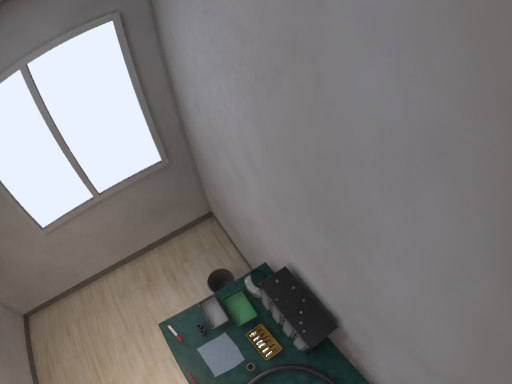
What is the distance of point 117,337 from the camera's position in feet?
5.742

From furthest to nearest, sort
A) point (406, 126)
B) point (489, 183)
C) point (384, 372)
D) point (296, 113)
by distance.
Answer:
point (384, 372) → point (296, 113) → point (406, 126) → point (489, 183)

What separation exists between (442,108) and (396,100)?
79mm

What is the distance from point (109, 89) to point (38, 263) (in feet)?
6.152

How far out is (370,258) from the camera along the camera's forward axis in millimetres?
545

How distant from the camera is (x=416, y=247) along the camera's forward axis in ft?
1.282

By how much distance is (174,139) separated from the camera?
1846mm

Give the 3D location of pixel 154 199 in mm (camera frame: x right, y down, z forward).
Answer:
(-957, 71, 2087)

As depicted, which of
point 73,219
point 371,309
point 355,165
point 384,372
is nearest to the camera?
point 355,165

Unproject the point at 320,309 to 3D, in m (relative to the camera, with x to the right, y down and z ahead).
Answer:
(0.293, 0.533, 0.954)

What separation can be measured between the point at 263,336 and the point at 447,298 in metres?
1.047

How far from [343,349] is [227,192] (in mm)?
1206

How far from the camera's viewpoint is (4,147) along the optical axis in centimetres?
94.9

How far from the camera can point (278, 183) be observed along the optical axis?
81.9 cm

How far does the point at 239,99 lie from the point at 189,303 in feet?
6.403

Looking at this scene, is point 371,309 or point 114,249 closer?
point 371,309

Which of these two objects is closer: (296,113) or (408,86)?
(408,86)

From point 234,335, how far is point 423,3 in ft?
4.829

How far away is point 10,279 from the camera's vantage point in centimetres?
139.7

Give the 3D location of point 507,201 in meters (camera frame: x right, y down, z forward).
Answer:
(0.347, 0.013, 0.192)

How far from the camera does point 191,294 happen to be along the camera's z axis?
208.2 cm

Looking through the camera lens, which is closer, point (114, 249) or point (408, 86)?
point (408, 86)

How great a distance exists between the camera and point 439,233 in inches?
12.92
